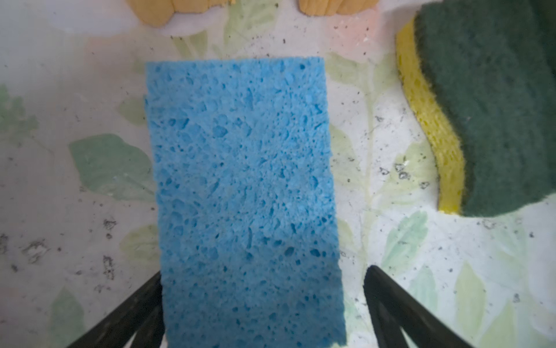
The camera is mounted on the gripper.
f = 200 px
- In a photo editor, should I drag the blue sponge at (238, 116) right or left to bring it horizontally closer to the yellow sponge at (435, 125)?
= right
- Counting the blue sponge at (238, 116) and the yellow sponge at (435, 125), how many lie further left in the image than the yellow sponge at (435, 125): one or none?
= one
